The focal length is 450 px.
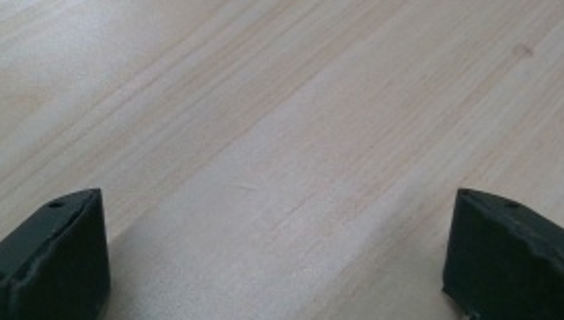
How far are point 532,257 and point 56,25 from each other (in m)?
0.144

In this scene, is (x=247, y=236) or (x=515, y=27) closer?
(x=247, y=236)

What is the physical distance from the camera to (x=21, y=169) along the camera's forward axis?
11.1cm

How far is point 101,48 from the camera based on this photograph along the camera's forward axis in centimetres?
13.7

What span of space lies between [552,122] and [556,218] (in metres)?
0.032

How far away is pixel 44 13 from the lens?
0.469 feet

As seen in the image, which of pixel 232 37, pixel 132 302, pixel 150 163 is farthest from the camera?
pixel 232 37

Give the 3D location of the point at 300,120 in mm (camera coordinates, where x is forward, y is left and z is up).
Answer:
(129, -5, 11)

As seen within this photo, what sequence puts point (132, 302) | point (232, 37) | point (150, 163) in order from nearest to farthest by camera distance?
point (132, 302)
point (150, 163)
point (232, 37)

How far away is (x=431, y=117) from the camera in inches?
5.26

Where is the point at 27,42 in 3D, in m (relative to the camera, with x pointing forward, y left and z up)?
(0.136, 0.081, 0.038)

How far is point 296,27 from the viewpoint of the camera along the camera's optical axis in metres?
0.149

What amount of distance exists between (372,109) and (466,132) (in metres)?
0.027

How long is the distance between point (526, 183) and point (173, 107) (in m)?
0.098

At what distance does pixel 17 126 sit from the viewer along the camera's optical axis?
118mm

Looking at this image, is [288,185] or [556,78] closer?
[288,185]

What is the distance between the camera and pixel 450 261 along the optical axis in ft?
0.324

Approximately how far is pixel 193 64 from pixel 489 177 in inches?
3.52

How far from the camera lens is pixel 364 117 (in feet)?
0.431

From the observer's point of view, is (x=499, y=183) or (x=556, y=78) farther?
(x=556, y=78)

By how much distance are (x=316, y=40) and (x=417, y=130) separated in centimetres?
4.3

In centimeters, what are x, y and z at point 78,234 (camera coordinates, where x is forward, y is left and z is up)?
(7.3, 3.5, -1.3)

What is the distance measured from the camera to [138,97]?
128mm
